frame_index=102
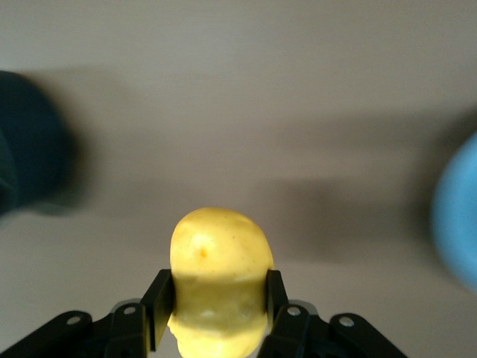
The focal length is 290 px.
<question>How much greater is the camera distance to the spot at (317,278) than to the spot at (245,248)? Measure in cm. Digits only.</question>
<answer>17.1</answer>
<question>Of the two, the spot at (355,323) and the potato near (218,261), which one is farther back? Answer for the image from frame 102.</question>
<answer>potato near (218,261)</answer>
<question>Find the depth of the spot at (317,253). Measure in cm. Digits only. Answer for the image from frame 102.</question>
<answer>30.8</answer>
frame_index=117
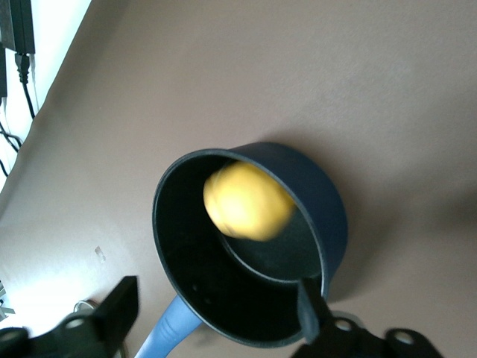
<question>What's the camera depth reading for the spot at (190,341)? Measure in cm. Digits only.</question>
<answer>44.1</answer>
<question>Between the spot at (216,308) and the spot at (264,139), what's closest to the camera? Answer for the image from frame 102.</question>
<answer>spot at (216,308)</answer>
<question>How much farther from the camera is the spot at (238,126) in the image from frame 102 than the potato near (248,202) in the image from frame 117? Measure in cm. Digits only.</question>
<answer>5.1</answer>
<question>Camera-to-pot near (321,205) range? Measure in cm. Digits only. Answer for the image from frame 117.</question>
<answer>22.2</answer>
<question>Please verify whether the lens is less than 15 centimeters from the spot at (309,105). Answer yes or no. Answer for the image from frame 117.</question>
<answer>No</answer>
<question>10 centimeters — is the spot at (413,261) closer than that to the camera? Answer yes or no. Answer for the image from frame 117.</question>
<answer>No</answer>
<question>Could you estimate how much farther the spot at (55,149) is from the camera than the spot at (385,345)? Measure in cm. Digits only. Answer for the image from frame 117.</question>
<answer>45.3</answer>
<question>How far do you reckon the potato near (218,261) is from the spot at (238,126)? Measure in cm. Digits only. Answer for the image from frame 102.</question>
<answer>17.3</answer>
